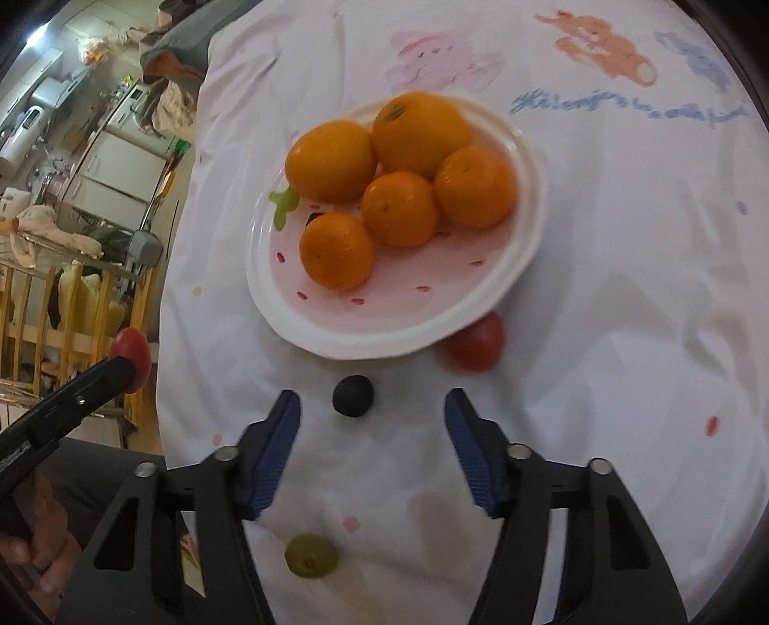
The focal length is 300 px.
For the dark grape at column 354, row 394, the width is 2.3cm.
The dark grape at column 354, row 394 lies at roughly 15.3cm from the camera.
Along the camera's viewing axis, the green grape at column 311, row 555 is 12.1cm out.
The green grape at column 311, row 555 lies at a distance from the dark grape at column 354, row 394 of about 9.7cm.
